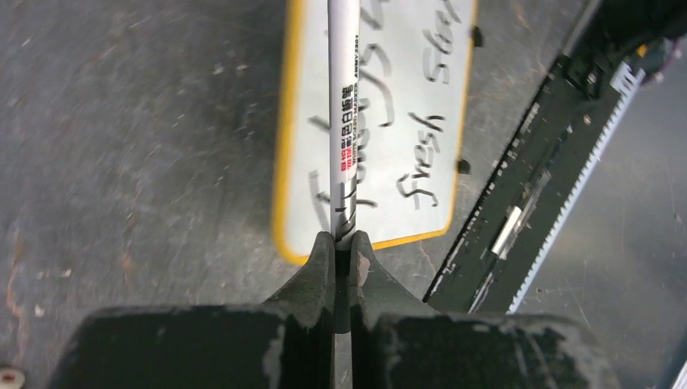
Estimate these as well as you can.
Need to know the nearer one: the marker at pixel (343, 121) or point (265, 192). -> The marker at pixel (343, 121).
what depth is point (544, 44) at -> 463 mm.
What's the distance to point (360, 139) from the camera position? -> 259 mm.
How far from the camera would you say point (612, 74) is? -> 483 mm.
